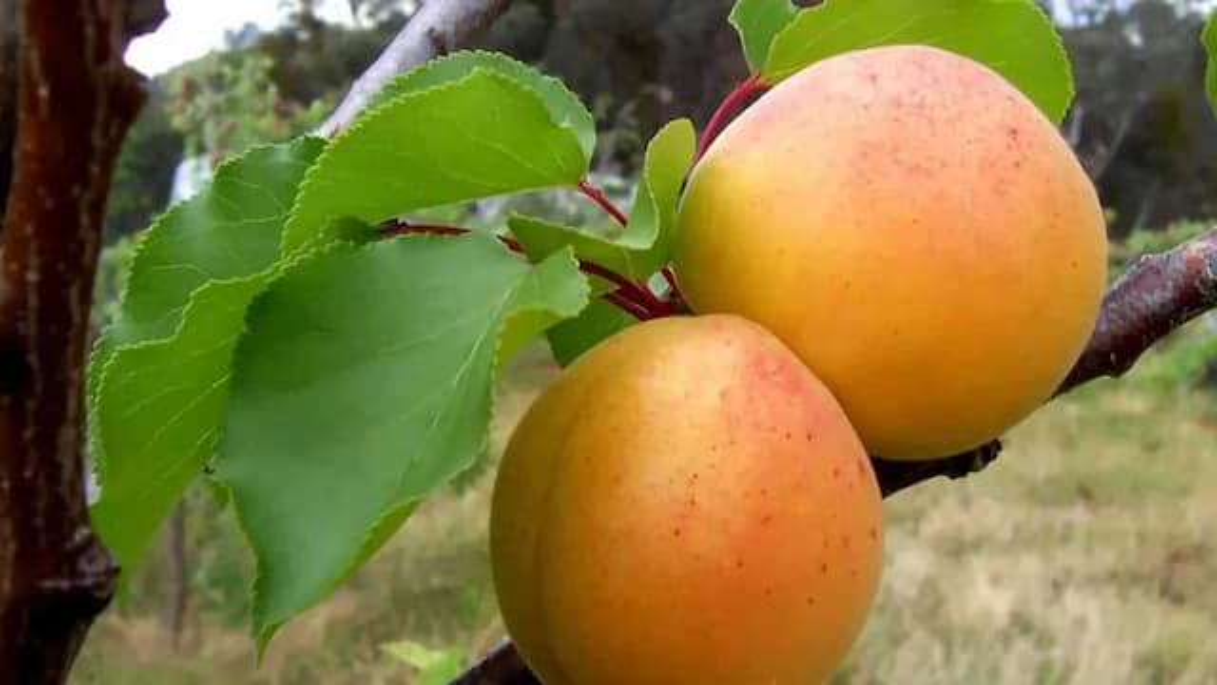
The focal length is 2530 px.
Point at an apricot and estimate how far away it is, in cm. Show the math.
Position in the image: (902, 244)
Edges: (731, 126), (1073, 358)
Span in the image = sqrt((1073 - 731)**2 + (358 - 126)**2) = 413 px
Physical span ~ 5.0 cm
Depth = focal length * physical span / span in the image = 2530 * 5.0 / 413 = 30.6 cm
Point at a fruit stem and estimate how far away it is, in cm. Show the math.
Position in the image: (620, 297)
Edges: (385, 229), (670, 309)
Span in the image = sqrt((670 - 385)**2 + (309 - 229)**2) = 296 px
Physical span ~ 3.7 cm
Depth = focal length * physical span / span in the image = 2530 * 3.7 / 296 = 31.6 cm
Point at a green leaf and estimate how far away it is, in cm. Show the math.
Position in the image: (183, 341)
Edges: (103, 539), (263, 147)
Span in the image = sqrt((263 - 103)**2 + (539 - 147)**2) = 423 px
Physical span ~ 5.1 cm
Depth = focal length * physical span / span in the image = 2530 * 5.1 / 423 = 30.5 cm
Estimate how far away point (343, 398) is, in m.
0.282
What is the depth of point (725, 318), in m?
0.303
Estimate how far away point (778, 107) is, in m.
0.313
